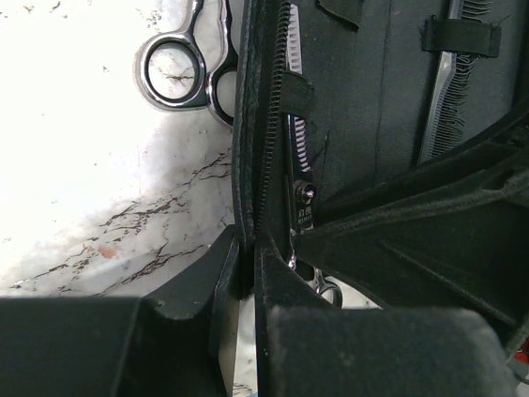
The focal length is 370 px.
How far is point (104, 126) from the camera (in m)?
0.128
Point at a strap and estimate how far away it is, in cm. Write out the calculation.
Position in the image: (449, 35)
Endpoints: (460, 51), (463, 19)
Apparent size = sqrt((463 - 460)**2 + (51 - 19)**2) = 32 px
True size ~ 1.8 cm
Depth = focal length * true size / apparent size = 370 * 1.8 / 32 = 20.8 cm
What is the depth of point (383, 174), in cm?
19.3
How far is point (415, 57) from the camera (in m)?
0.196
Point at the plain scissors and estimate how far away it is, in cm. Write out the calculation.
Position in the image: (201, 96)
Endpoints: (150, 38), (232, 45)
Apparent size = sqrt((232 - 150)**2 + (45 - 38)**2) = 82 px
True size ~ 3.3 cm
Depth = focal length * true size / apparent size = 370 * 3.3 / 82 = 14.9 cm
